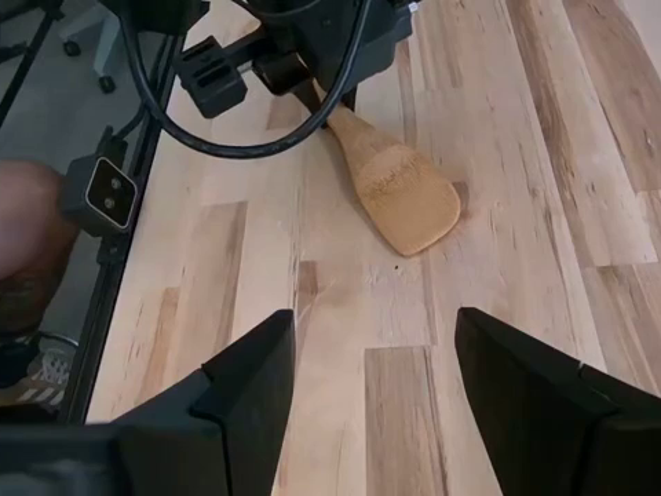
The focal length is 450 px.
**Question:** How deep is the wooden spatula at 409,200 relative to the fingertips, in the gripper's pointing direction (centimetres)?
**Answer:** 20.5 cm.

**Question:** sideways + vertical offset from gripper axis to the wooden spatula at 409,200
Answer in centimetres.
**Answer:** Right: 3.7 cm; down: 2.2 cm.

